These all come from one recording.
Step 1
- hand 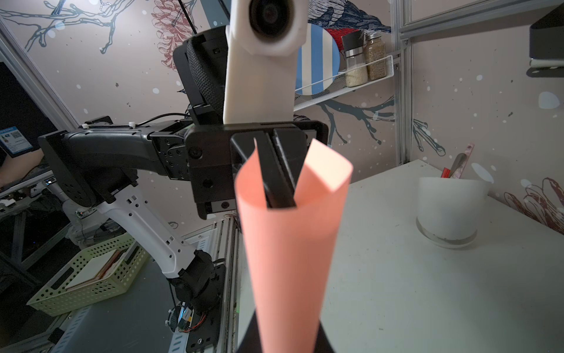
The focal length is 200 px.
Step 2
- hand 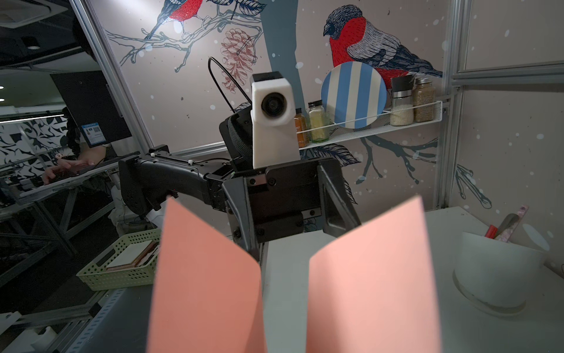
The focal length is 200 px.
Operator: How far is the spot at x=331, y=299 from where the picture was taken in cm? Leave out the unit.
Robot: 6.1
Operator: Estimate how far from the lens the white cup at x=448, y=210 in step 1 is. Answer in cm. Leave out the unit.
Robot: 40.5
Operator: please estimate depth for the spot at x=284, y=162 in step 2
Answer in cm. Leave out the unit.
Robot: 20.7
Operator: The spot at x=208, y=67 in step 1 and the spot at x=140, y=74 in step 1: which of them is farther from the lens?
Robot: spot at x=140, y=74 in step 1
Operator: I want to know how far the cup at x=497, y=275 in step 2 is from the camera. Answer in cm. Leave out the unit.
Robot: 37.7
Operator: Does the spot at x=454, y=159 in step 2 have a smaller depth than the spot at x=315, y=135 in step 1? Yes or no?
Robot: No.
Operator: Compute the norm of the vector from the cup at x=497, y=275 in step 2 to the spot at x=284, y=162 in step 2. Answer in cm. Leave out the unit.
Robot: 48.1
